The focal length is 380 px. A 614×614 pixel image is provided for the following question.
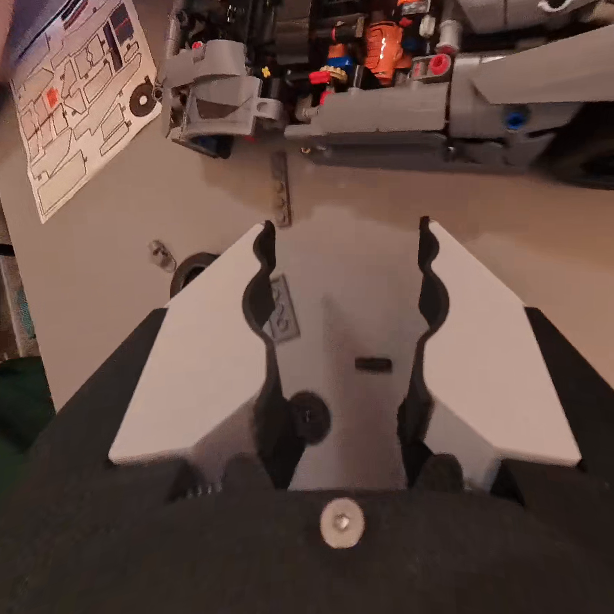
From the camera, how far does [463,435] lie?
0.220 ft

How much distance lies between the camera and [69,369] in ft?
0.960

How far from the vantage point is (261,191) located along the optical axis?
0.208m

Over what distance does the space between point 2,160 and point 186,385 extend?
391 millimetres

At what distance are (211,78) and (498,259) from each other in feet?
0.480

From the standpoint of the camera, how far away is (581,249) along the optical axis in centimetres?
13.2

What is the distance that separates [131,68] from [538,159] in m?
0.272

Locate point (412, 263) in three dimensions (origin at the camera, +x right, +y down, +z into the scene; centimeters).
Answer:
(4.9, -2.1, 16.6)

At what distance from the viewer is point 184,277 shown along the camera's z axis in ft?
0.714

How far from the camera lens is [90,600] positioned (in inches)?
1.99

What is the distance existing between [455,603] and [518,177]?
0.147 metres

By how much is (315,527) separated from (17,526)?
4.1cm

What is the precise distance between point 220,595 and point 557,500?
0.154ft

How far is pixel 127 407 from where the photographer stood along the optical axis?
0.074 metres

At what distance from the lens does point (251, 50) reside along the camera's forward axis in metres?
0.155

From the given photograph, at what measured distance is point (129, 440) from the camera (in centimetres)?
7.0

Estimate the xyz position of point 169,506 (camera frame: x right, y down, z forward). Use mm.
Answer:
(-18, 26, 57)

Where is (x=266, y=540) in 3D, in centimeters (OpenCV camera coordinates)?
(-0.4, 2.8, 5.3)
